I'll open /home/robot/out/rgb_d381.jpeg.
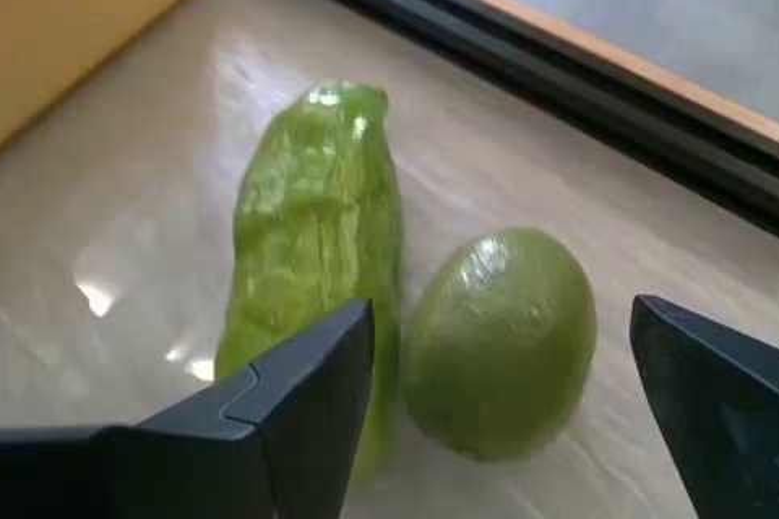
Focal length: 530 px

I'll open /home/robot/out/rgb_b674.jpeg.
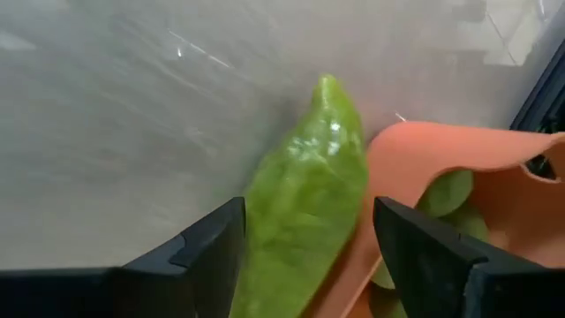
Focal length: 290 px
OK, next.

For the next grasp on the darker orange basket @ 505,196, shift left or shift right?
right
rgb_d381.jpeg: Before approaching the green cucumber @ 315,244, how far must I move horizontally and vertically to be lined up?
4.8cm to the left; 0.5cm up
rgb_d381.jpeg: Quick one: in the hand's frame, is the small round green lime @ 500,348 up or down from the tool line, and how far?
0.6cm down
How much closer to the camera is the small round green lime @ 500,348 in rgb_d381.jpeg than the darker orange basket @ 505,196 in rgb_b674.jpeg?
7.6cm
